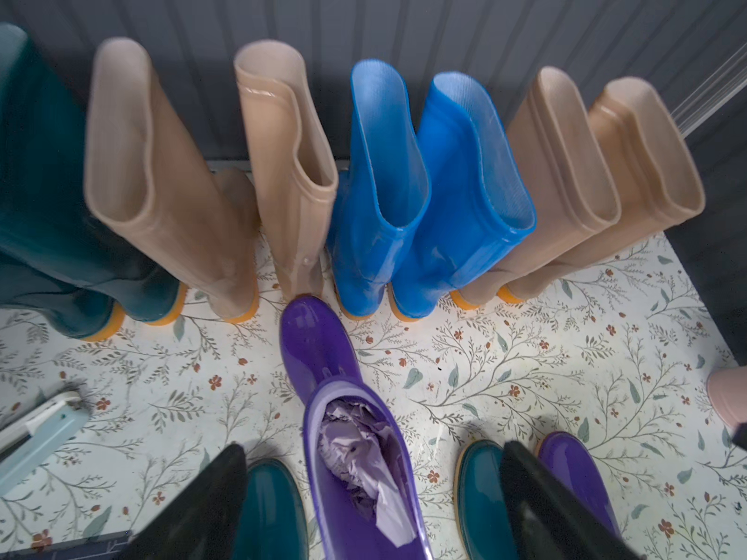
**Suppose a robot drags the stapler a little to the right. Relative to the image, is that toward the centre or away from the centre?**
Toward the centre.

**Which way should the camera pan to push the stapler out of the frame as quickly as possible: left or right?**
Right.

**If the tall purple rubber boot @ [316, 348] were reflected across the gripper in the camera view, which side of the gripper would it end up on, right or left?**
Right.

